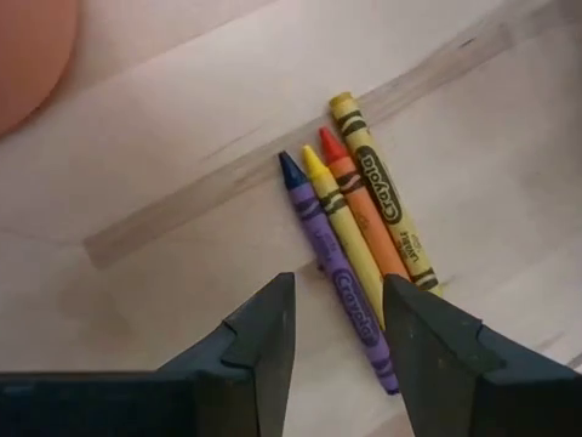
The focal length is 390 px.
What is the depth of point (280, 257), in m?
0.138
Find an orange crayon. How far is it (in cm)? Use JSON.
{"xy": [341, 164], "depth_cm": 13.5}
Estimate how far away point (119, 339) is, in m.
0.131
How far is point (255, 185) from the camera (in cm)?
13.8
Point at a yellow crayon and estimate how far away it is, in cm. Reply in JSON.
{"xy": [343, 105], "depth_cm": 13.6}
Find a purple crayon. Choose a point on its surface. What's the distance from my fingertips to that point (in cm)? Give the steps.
Where the fingertips would meet: pixel (341, 290), depth ≈ 11.0 cm
Purple crayon: pixel (319, 231), depth ≈ 13.6 cm
Forward = object depth − fingertip depth = 13.6 − 11.0 = 2.6 cm
Right of the fingertips ≈ -0.5 cm
Down from the fingertips ≈ -1.6 cm
Straight-line distance = √(forward² + right² + down²) = √(2.6² + (-0.5)² + (-1.6)²) = 3.1 cm
